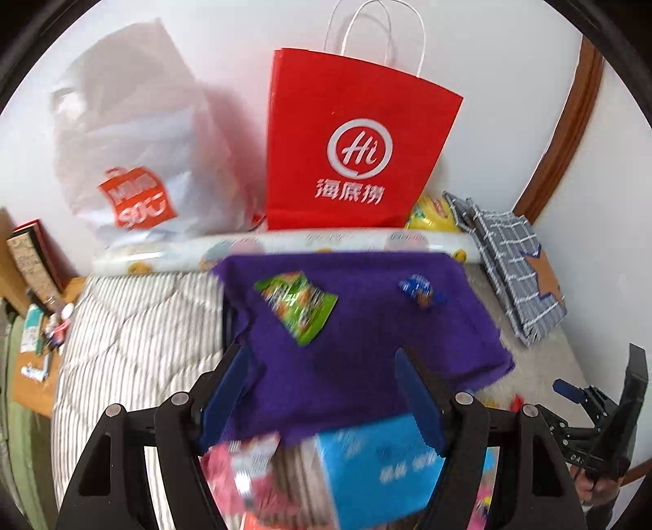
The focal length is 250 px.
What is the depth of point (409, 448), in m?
0.153
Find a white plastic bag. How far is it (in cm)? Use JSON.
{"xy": [143, 170], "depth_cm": 19.7}
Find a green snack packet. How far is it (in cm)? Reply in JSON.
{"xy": [302, 306], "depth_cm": 25.5}
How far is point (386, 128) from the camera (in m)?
0.258
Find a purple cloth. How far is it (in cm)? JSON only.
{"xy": [338, 381], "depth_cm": 24.0}
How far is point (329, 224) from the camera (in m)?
0.365
